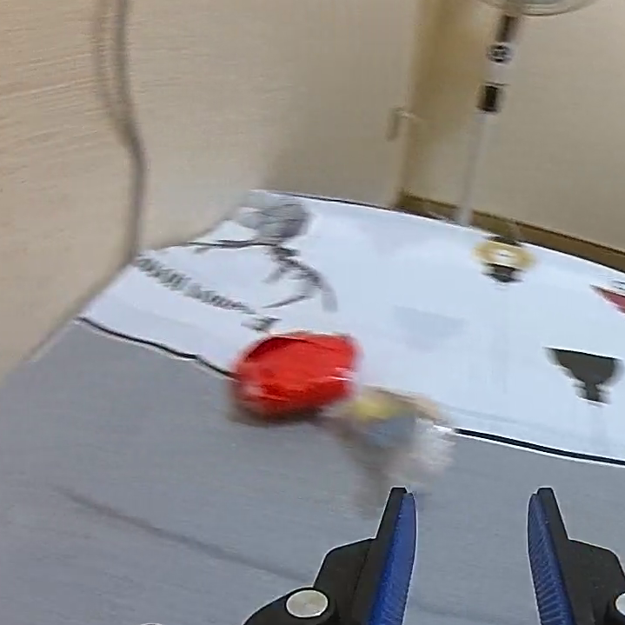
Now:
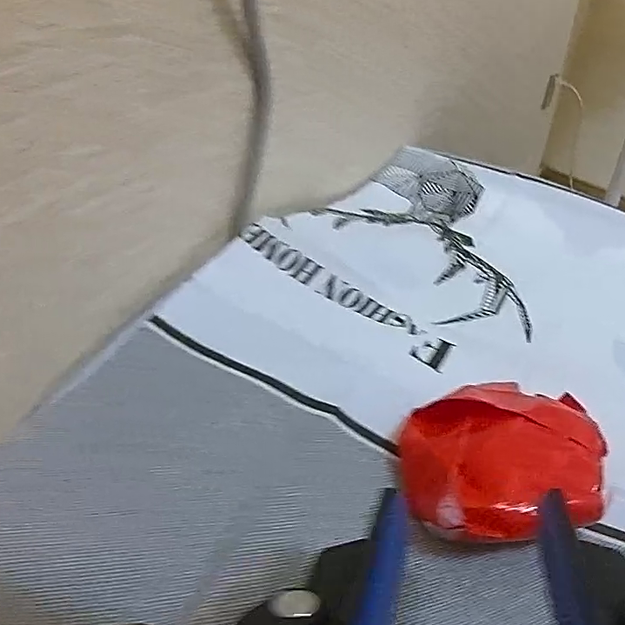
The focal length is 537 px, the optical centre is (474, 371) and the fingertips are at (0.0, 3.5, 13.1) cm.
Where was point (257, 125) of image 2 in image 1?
[138, 184]
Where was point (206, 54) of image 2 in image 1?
[96, 132]
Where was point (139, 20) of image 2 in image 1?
[43, 106]
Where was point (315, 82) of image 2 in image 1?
[182, 145]
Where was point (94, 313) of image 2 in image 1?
[40, 315]
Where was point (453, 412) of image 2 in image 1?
[265, 346]
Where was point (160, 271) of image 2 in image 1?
[78, 289]
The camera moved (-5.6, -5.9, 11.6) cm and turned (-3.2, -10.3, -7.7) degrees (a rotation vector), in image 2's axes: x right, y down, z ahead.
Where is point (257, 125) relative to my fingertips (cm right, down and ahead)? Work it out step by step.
In image 1: (138, 184)
Lens distortion: too large to triangulate
Depth ≈ 23.1 cm
Right of the camera ≈ -10.7 cm
Down from the camera ≈ -12.2 cm
From the fingertips = (right, down, depth) − fingertips = (-10.7, -12.2, 23.1) − (0.0, 3.5, 13.1) = (-10.7, -15.7, 10.0) cm
Between the fingers? no
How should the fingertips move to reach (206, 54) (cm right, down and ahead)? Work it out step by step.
In image 1: (96, 132)
Lens distortion: too large to triangulate
Depth ≈ 17.2 cm
Right of the camera ≈ -11.0 cm
Down from the camera ≈ -13.0 cm
From the fingertips = (right, down, depth) − fingertips = (-11.0, -13.0, 17.2) − (0.0, 3.5, 13.1) = (-11.0, -16.5, 4.1) cm
Between the fingers? no
